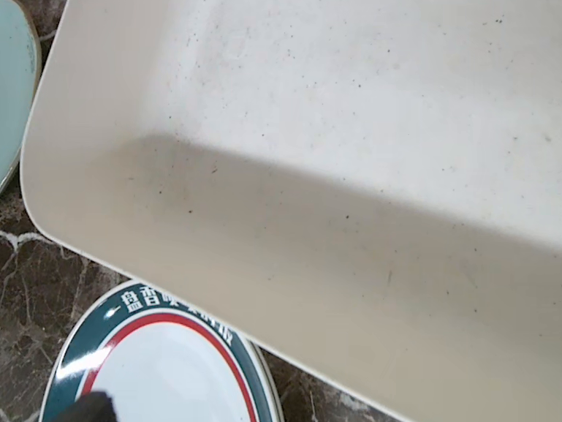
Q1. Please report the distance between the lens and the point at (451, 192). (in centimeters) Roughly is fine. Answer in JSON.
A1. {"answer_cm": 23}

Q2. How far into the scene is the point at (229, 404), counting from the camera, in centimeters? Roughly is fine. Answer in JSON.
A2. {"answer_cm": 28}

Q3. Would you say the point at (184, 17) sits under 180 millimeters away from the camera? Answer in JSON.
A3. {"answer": false}

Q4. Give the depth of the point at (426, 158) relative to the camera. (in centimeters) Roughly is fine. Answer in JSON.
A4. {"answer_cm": 24}

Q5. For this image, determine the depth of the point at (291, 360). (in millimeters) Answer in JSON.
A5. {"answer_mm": 188}

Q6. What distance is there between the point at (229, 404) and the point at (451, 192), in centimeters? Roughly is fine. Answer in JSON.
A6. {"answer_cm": 16}

